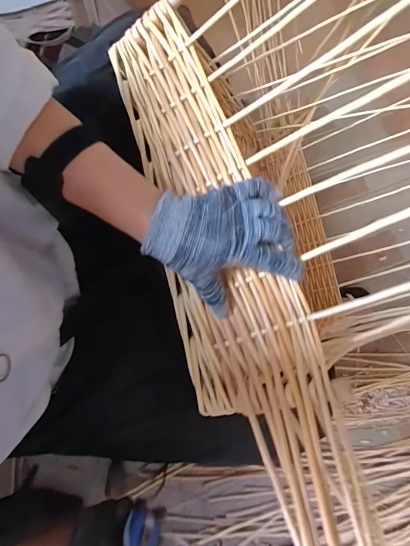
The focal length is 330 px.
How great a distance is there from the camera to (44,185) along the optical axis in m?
0.328

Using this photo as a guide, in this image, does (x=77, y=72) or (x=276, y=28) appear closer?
(x=276, y=28)

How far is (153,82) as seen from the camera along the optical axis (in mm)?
372

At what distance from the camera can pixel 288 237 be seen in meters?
0.309

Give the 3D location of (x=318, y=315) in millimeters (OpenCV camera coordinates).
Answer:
(104, 37, 308)

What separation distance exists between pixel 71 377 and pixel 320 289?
51.4 cm

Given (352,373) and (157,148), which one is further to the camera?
(352,373)

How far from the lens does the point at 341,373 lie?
78.5cm

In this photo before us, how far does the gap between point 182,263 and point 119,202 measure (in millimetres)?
81

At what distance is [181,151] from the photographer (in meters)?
0.359

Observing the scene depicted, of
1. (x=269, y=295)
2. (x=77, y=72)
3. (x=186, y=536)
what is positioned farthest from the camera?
(x=186, y=536)

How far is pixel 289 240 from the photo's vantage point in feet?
1.019

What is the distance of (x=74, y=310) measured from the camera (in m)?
0.412

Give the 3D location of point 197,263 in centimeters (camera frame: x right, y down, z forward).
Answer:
(-0.7, -1.0, 29.3)

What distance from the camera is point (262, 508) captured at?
0.740 m

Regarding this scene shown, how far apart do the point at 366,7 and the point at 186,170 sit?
1.254ft

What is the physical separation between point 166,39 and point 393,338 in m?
0.782

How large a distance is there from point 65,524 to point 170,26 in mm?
620

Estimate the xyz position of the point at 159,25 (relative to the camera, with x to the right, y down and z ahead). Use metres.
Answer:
(-0.053, -0.287, 0.358)

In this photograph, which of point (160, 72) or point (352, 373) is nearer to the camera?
point (160, 72)

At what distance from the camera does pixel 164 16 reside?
0.351 metres

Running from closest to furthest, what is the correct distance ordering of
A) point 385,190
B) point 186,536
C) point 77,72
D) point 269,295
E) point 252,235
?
point 252,235, point 269,295, point 77,72, point 385,190, point 186,536

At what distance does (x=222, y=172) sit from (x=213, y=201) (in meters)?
0.063
